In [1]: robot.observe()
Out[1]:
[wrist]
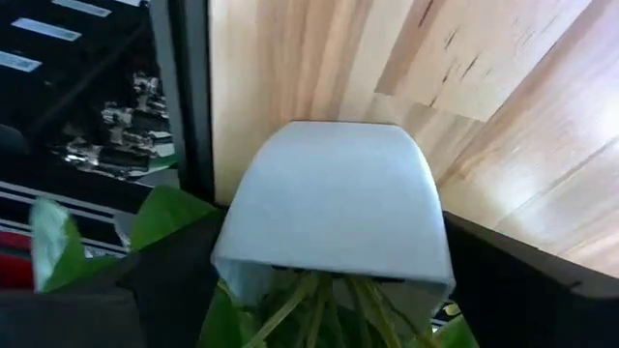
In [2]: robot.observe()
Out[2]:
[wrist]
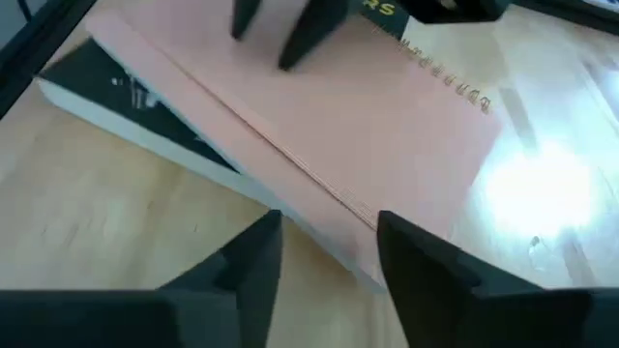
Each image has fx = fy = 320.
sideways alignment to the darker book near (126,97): 9.2 centimetres left
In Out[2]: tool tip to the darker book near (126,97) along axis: 4.6 centimetres
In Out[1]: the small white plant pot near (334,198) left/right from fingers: 0.3 centimetres left
